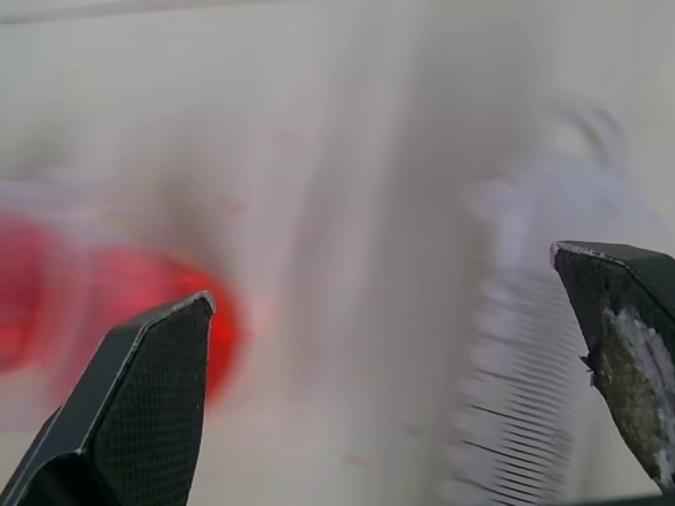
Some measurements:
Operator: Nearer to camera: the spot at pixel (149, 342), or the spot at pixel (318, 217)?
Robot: Comparing the spot at pixel (149, 342) with the spot at pixel (318, 217), the nearer to the camera is the spot at pixel (149, 342).
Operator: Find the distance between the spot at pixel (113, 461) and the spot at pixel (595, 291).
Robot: The segment joining the spot at pixel (113, 461) and the spot at pixel (595, 291) has a length of 3.0 inches.
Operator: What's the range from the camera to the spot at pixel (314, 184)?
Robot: In camera coordinates, the spot at pixel (314, 184) has a depth of 7.7 inches.
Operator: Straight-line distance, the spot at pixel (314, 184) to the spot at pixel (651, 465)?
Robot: The real-world distance between the spot at pixel (314, 184) and the spot at pixel (651, 465) is approximately 5.7 inches.
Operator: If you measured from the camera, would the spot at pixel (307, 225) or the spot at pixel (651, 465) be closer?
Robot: Between the spot at pixel (307, 225) and the spot at pixel (651, 465), the one closer to the camera is the spot at pixel (651, 465).
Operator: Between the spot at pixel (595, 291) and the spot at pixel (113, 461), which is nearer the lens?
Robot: Out of the spot at pixel (113, 461) and the spot at pixel (595, 291), closest to the camera is the spot at pixel (113, 461).
